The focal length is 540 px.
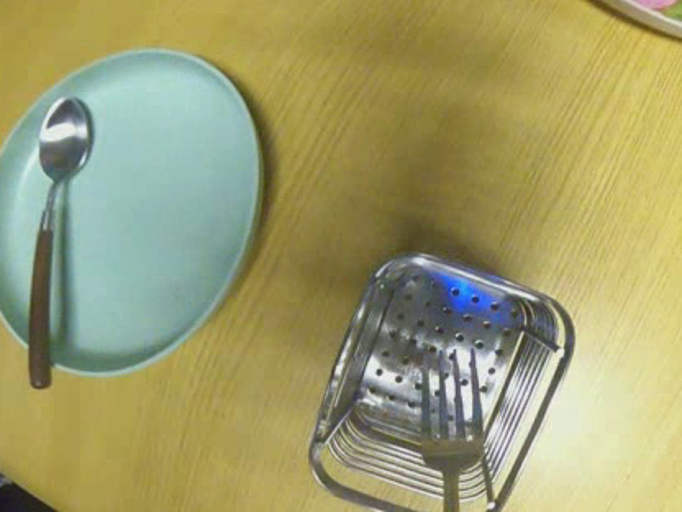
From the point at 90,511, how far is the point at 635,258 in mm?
396

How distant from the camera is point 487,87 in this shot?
284 millimetres

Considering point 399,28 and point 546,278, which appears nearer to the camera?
point 546,278

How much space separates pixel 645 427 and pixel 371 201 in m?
0.208

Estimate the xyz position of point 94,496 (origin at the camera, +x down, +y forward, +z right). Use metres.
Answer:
(0.173, 0.310, -0.182)

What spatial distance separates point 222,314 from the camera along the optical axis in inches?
11.80

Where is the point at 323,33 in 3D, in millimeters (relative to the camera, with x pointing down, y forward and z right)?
(-157, 305, -18)

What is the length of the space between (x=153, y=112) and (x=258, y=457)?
0.244 metres

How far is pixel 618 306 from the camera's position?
25.6 centimetres

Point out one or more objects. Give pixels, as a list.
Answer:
- open wire cutlery holder [441, 388]

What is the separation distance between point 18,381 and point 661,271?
0.422m

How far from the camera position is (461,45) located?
290mm

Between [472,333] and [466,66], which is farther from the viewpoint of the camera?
[466,66]

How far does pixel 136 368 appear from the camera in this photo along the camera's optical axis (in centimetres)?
29.2

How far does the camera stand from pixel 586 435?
0.822ft

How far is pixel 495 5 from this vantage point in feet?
0.947

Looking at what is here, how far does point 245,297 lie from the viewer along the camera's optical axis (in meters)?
0.298
